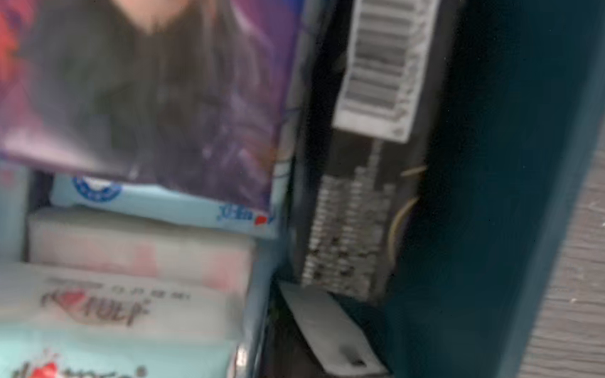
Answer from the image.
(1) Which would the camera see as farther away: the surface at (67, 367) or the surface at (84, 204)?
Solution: The surface at (84, 204).
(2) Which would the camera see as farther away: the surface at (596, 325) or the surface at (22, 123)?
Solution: The surface at (596, 325).
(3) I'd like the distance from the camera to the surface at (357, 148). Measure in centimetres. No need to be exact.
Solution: 9 centimetres.
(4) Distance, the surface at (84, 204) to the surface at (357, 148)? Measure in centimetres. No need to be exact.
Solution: 6 centimetres.
